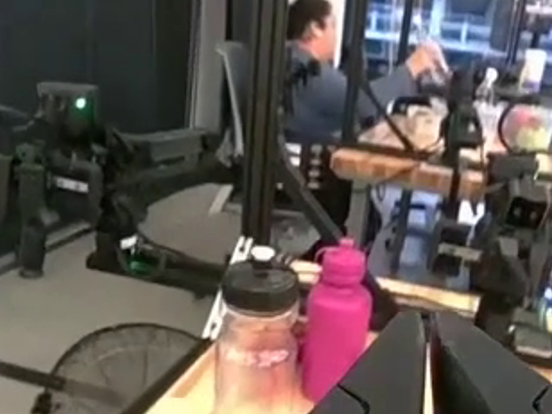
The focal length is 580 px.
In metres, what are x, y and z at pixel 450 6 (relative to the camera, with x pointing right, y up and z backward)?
(1.305, 1.504, -4.280)

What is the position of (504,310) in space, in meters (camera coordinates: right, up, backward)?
(0.316, -0.143, -0.764)

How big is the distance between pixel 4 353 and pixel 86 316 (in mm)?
368

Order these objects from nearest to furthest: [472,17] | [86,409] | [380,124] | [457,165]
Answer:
[86,409] < [457,165] < [380,124] < [472,17]

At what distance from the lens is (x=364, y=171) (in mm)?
1873

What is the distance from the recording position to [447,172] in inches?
69.16

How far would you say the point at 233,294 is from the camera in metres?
0.50

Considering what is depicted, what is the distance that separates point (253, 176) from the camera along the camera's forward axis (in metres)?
0.83

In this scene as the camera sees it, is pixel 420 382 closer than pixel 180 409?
Yes

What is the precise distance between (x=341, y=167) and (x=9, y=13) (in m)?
1.76

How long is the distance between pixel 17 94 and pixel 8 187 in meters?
2.29

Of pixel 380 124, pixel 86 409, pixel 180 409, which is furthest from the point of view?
pixel 380 124

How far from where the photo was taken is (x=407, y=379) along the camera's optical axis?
73 mm

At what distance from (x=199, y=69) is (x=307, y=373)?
3381mm

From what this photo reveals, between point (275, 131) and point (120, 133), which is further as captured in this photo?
point (120, 133)

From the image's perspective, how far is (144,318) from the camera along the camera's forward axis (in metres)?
2.60

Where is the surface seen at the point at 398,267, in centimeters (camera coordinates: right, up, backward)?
(66.0, -32.4, -306.2)

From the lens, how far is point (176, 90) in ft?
12.57

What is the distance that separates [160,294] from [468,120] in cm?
169.4

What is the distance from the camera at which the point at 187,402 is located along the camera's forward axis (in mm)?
670

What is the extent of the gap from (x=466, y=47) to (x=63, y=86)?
3999mm

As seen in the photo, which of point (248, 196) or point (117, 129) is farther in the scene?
point (117, 129)

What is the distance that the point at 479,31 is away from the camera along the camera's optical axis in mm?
4249
